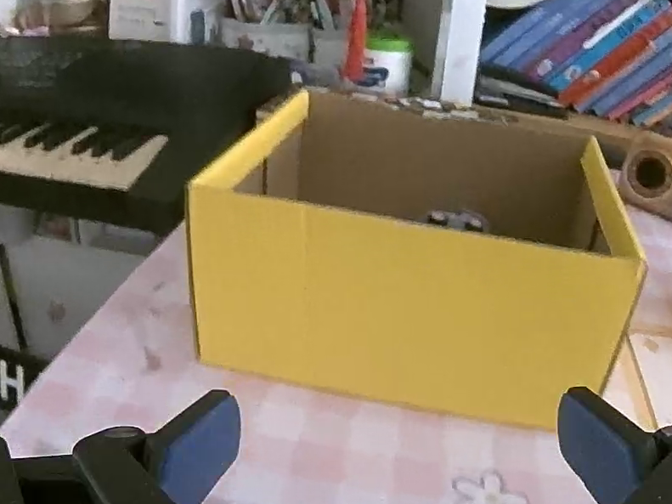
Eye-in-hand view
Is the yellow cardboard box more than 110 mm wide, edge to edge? yep
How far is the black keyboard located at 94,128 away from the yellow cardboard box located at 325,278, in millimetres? 466
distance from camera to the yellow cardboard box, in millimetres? 321
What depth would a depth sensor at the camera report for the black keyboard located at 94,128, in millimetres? 641
